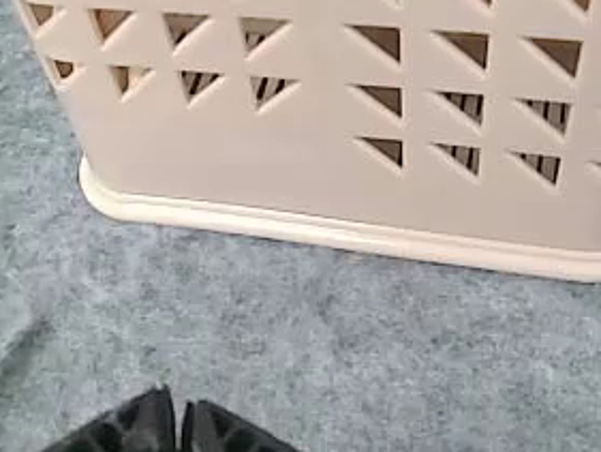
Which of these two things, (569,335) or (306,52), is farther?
(569,335)

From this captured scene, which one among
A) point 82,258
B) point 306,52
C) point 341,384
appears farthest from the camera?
point 82,258

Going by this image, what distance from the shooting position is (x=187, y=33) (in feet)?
0.60

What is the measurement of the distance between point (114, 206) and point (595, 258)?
0.368ft

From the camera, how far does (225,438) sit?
11.6 cm

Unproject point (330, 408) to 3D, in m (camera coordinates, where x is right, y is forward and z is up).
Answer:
(0.006, 0.200, -0.038)

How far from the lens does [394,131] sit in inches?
7.60

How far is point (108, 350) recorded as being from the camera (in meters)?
0.21

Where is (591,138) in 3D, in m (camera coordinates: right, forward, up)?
(0.054, 0.184, 0.016)

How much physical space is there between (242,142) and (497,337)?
68 mm

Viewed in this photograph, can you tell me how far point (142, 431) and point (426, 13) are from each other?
9.0 cm

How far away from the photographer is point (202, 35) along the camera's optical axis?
0.600 ft

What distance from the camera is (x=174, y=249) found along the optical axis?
0.23 metres

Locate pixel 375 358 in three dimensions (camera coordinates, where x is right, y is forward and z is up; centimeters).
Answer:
(1.6, 20.6, -2.8)

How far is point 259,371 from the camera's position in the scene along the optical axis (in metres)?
0.21

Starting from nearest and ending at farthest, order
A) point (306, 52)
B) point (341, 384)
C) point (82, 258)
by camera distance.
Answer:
1. point (306, 52)
2. point (341, 384)
3. point (82, 258)

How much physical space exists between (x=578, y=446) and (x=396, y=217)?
61mm

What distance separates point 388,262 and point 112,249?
0.215 feet

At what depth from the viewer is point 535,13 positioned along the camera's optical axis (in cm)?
16.3

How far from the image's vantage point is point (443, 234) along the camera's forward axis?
0.22 metres

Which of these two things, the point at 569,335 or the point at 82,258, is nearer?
the point at 569,335

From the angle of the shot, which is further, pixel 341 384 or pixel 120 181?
pixel 120 181

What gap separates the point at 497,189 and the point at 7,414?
114mm
